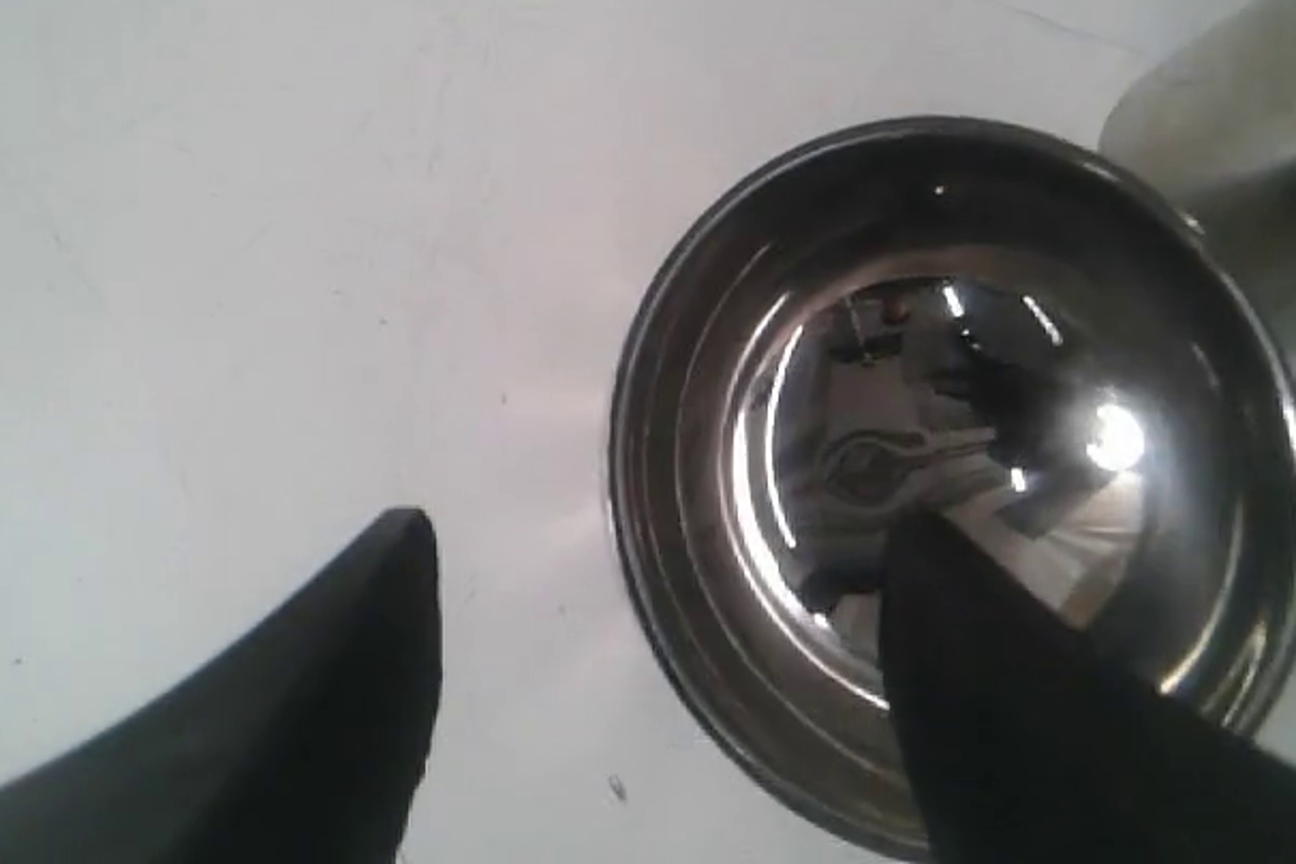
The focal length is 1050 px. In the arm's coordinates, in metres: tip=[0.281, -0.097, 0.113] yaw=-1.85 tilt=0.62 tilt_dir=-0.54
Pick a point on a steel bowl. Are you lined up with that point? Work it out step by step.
Steel bowl: at (948, 317)
Where the gripper would land if it went straight down: (567, 571)
Offset right in the image ~ 0.061 m
Offset up in the image ~ 0.045 m
Image right, in the arm's axes = (cos(yaw), sin(yaw)) = (cos(-1.85), sin(-1.85)) = (-0.276, -0.961)
Image up, in the arm's axes = (-sin(yaw), cos(yaw)) = (0.961, -0.276)
Move = offset right * image right + offset up * image up = 0.061 * (-0.276, -0.961) + 0.045 * (0.961, -0.276) = (0.026, -0.071) m
Target = tip + move = (0.281, -0.097) + (0.026, -0.071) = (0.307, -0.168) m
Distance to move = sqrt(0.026**2 + (-0.071)**2) = 0.076 m
Lined up (within 0.02 m)? 0.076 >= 0.02, so no
